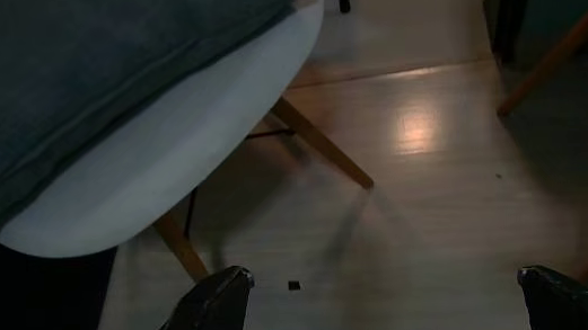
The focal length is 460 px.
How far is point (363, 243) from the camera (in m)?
0.861
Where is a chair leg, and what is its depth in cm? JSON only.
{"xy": [545, 71], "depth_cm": 72.8}
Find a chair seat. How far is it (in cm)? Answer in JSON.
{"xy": [137, 175], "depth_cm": 45.1}
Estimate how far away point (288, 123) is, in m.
0.705
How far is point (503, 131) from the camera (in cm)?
89.1
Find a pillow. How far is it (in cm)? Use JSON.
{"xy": [91, 39], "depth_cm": 39.7}
